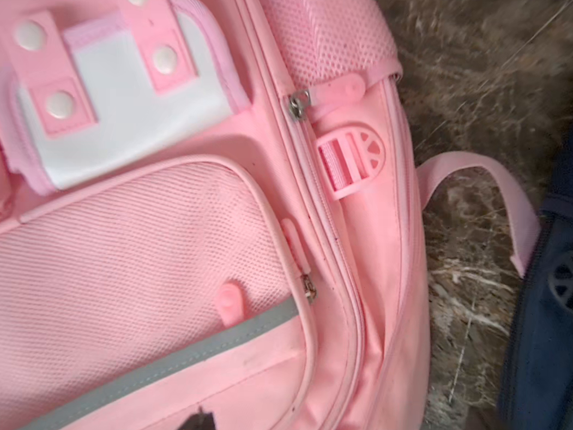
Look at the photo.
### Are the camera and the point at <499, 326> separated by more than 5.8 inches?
Yes.

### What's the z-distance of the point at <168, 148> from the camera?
Looks like 7.4 inches.

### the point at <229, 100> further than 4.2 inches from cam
Yes.

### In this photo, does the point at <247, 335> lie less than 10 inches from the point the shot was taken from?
Yes.

